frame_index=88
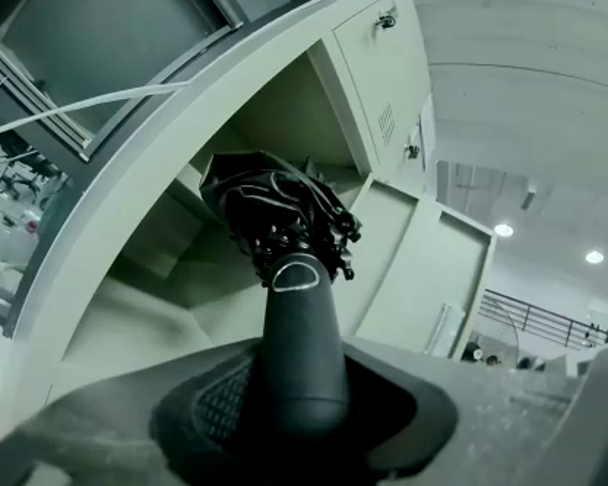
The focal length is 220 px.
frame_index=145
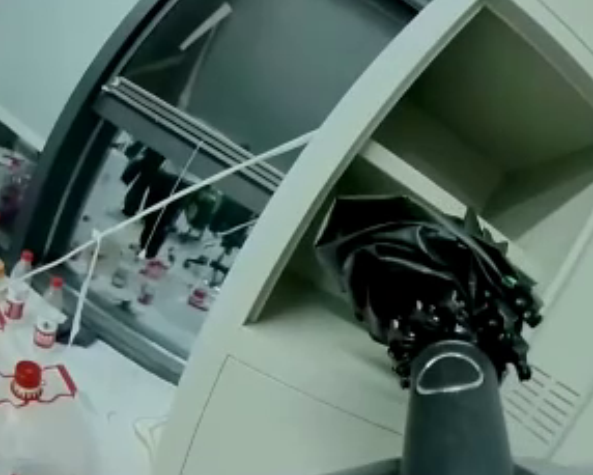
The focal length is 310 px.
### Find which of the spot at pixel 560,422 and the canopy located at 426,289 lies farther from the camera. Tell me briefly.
The spot at pixel 560,422 is more distant.

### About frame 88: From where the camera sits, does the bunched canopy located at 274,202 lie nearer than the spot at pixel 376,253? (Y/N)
Y.

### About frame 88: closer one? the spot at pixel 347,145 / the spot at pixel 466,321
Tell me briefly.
The spot at pixel 466,321 is closer.

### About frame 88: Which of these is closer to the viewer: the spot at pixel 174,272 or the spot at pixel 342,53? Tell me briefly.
The spot at pixel 342,53 is closer.

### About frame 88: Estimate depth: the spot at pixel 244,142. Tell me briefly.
Depth: 56.3 centimeters.

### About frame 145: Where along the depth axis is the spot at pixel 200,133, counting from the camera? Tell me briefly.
It's about 95.8 centimeters away.

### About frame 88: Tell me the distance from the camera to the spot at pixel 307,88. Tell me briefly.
I'd estimate 27.8 centimeters.

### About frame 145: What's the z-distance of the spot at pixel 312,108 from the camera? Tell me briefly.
About 111.1 centimeters from the camera.

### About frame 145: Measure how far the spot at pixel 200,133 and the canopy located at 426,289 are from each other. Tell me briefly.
I'd say 96.2 centimeters.

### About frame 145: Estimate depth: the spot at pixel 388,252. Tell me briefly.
The depth is 12.4 centimeters.

